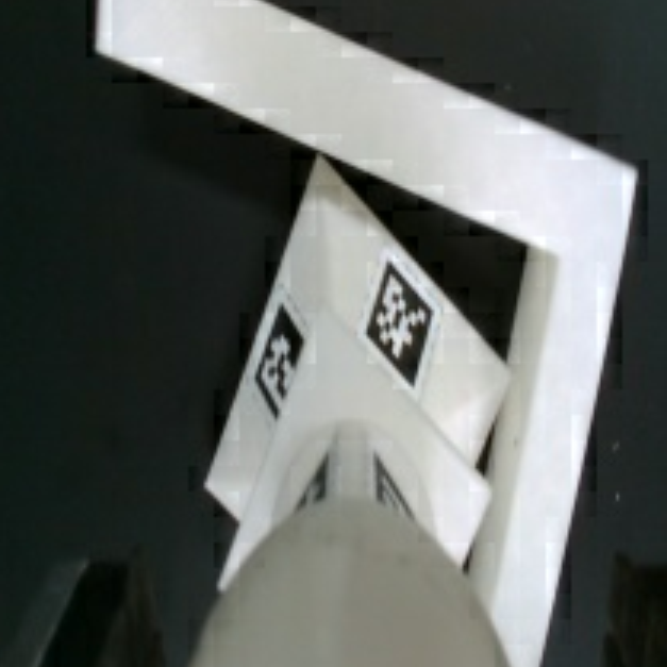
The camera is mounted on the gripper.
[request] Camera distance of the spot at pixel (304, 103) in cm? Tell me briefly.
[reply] Approximately 15.8 cm.
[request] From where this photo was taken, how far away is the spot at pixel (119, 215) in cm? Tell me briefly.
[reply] 19.6 cm or so.
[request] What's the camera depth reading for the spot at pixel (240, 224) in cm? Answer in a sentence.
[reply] It's roughly 19.4 cm from the lens.
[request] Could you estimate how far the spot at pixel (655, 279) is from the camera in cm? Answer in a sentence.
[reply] The camera is 18.9 cm from the spot at pixel (655, 279).
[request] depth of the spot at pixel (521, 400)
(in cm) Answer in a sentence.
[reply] The camera is 17.6 cm from the spot at pixel (521, 400).
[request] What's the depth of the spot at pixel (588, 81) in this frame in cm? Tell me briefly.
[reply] Close to 18.2 cm.
